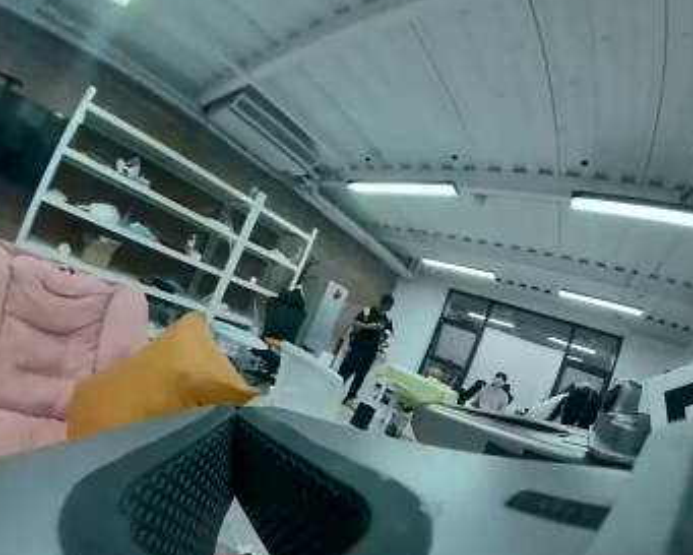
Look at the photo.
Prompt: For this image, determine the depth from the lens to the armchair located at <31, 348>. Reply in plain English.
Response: Close to 0.59 meters.

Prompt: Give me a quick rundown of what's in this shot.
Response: A tilted view of a workshop-like room with a pink padded seat and an orange cushion on the left, white shelving along the wall, a few people in the background and strip lights on the ceiling.

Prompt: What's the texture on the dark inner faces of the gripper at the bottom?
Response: They have a grid-like pattern of small raised or recessed cells.

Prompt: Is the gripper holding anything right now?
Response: No, nothing visible

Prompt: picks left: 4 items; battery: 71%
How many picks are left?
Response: There are 4 items left to pick.

